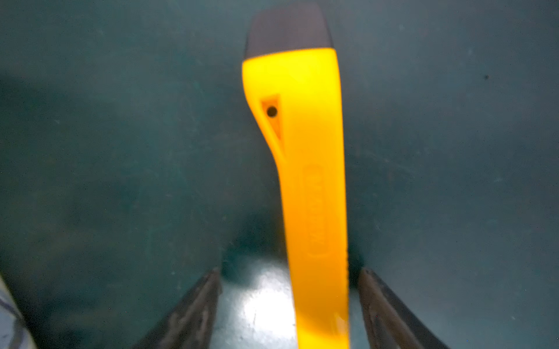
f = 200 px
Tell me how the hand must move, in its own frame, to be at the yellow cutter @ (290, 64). right 0.2 cm / up 8.9 cm / forward 1.7 cm
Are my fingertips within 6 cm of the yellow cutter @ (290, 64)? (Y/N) N
